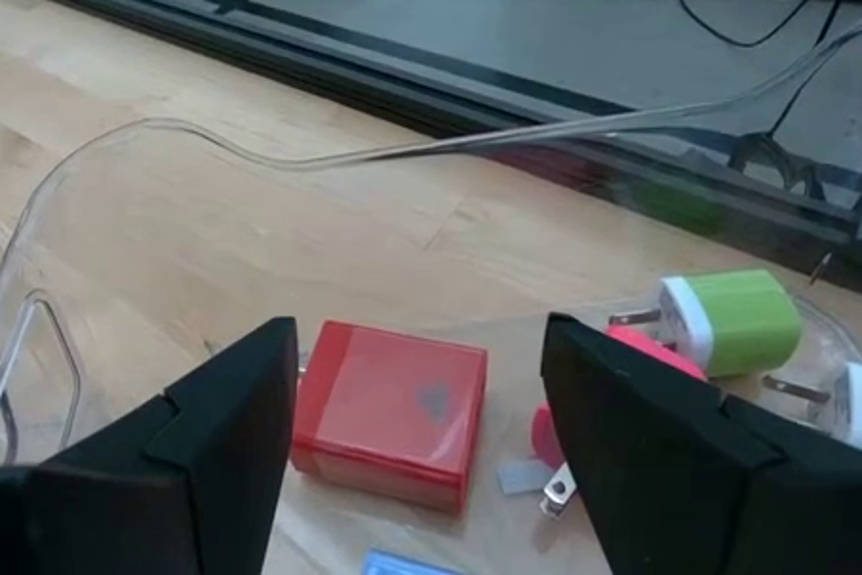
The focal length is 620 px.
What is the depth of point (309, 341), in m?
0.239
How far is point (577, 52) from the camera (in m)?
1.779
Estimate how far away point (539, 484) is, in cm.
19.1
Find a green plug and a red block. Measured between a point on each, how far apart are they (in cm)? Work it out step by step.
Green plug: at (727, 318), depth ≈ 18.1 cm
Red block: at (387, 414), depth ≈ 18.4 cm
Offset in the image plane ≈ 10.5 cm
Depth offset = 18.4 - 18.1 = 0.3 cm
Straight-line distance = sqrt(offset in the image plane^2 + depth offset^2) = sqrt(10.5^2 + 0.3^2) = 10.5 cm
